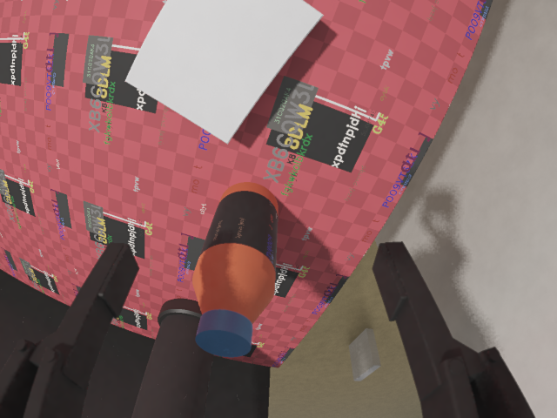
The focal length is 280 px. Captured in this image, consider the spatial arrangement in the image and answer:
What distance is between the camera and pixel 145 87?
6.50 inches

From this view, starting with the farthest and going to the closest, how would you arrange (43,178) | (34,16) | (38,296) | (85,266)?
1. (38,296)
2. (85,266)
3. (43,178)
4. (34,16)

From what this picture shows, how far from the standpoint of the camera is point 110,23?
15.6cm

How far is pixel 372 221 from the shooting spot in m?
0.25

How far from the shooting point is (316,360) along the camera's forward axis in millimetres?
1723

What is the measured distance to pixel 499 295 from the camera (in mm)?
366

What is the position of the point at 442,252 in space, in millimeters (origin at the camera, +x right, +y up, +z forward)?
(373, -98, 556)

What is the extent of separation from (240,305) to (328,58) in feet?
0.56

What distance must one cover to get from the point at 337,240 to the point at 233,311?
0.15m

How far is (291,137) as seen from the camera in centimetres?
21.0

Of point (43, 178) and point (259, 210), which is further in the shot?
point (43, 178)

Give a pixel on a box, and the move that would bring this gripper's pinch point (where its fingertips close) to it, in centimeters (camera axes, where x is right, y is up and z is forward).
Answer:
(218, 57), offset (-2.7, 11.6, 4.7)

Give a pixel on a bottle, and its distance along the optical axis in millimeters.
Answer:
(237, 269), 151 millimeters

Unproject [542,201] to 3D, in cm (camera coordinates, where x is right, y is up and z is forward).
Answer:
(44.3, 1.2, 32.0)

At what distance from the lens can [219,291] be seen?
144mm

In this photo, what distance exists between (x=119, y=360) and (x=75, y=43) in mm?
494

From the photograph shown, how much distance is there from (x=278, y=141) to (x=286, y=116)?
0.02m

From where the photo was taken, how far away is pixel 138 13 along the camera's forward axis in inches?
6.08

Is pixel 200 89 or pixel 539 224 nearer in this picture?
pixel 200 89
